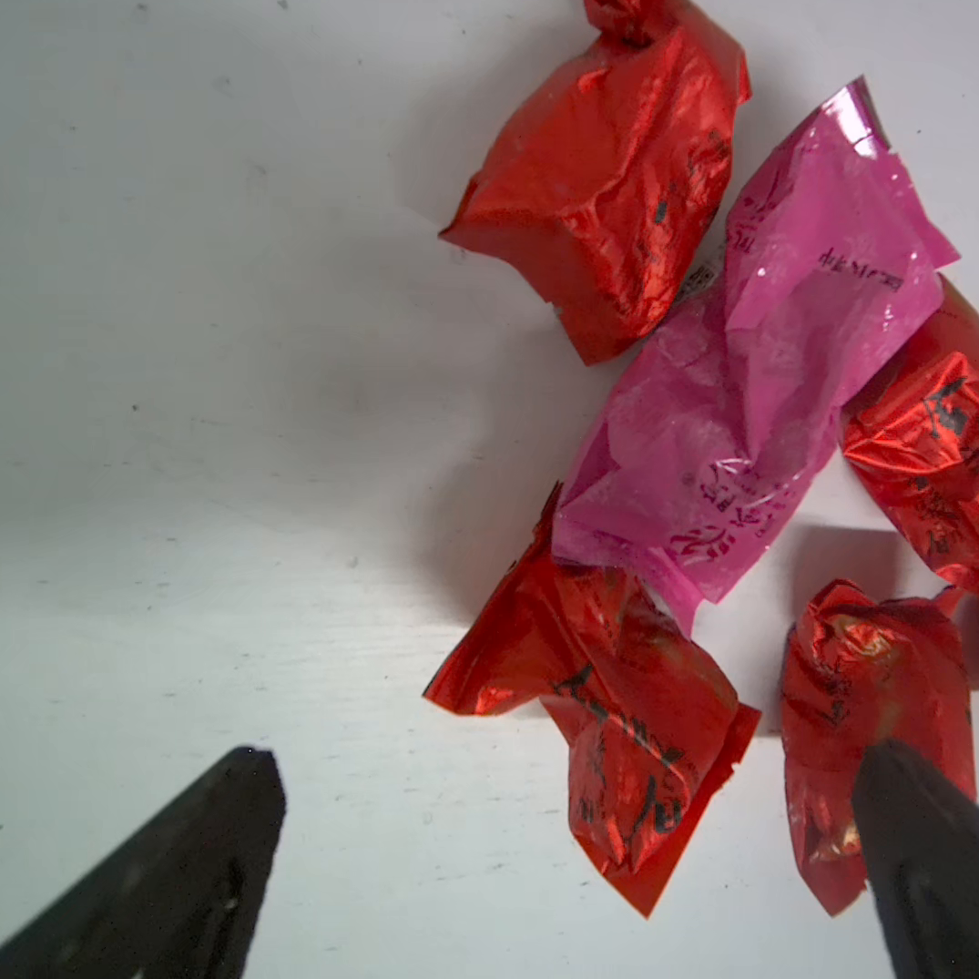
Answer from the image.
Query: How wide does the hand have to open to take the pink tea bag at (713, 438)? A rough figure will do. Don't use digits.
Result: five centimetres
